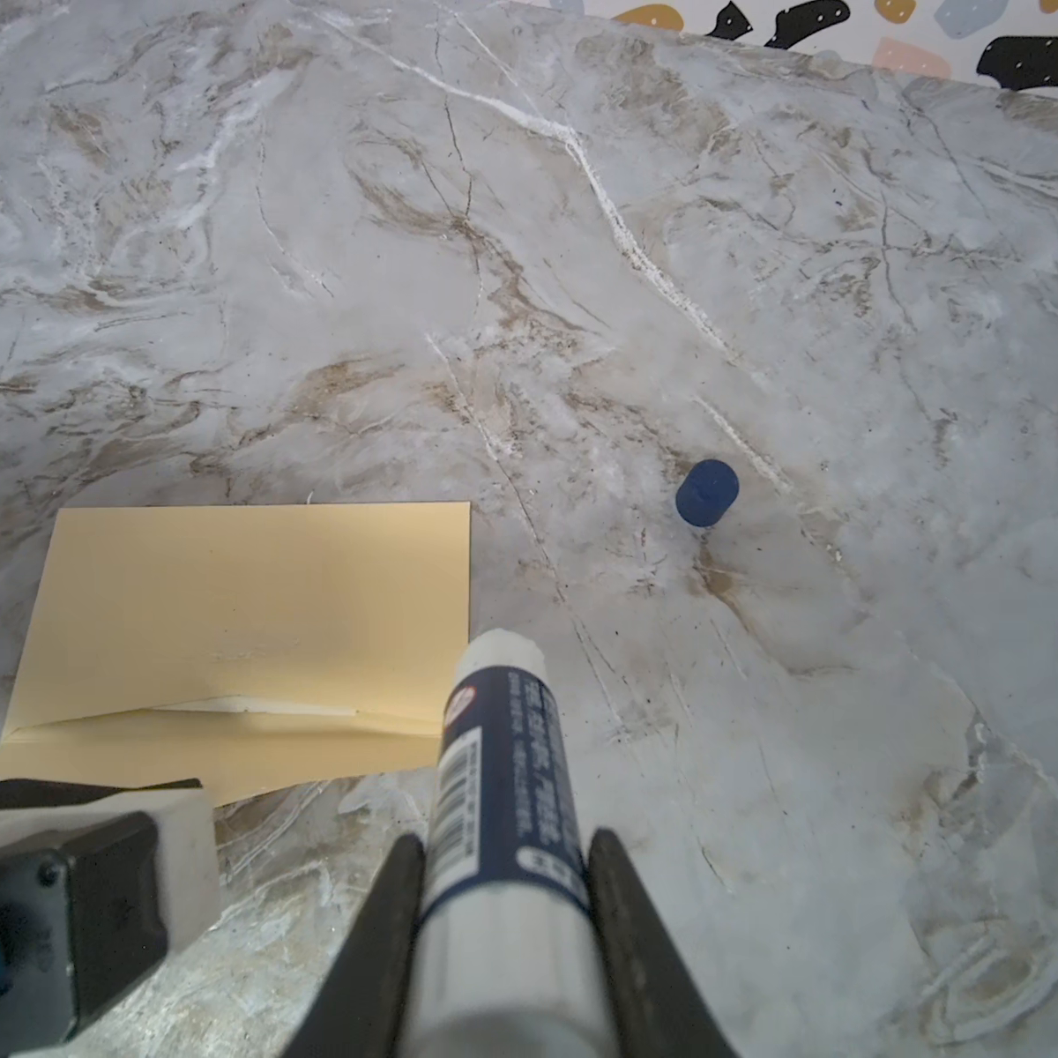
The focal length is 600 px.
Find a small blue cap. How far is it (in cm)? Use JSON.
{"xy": [710, 482], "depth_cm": 29.1}
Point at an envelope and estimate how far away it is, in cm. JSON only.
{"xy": [246, 644], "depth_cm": 29.2}
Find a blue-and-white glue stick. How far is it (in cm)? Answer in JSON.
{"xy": [510, 979], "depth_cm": 6.4}
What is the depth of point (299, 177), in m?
0.390
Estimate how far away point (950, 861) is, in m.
0.258
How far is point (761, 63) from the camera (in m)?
0.418
